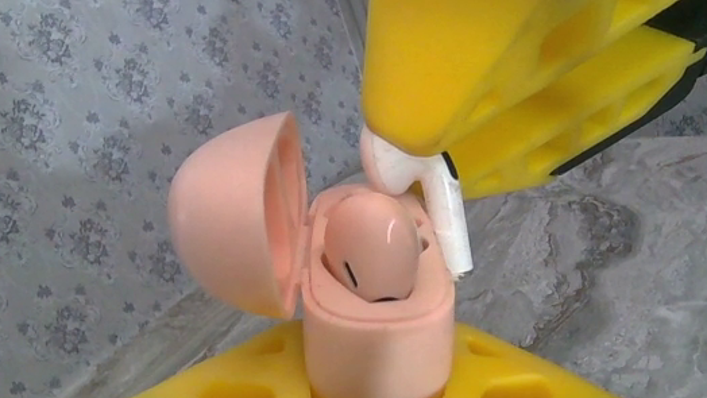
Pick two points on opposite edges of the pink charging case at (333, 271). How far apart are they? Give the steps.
Actual size ≈ 4.8 cm
Endpoints: (217, 137), (441, 395)
Size in the image = sqrt((441 - 217)^2 + (395 - 137)^2) = 342 px
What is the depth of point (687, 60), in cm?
10.7
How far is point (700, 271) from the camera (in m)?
0.372
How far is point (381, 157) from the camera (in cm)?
9.1
